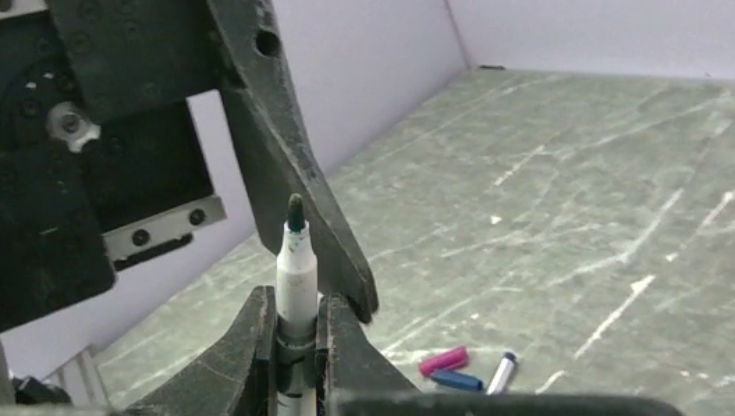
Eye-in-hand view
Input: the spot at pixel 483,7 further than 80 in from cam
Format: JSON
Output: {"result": false}
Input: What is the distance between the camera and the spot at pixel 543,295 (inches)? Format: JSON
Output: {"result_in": 20.7}
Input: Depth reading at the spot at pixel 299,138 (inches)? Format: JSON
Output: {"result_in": 6.3}
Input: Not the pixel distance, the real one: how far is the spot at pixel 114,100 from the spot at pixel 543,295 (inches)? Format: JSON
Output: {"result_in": 17.0}
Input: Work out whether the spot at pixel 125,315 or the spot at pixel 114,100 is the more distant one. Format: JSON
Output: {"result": "spot at pixel 125,315"}
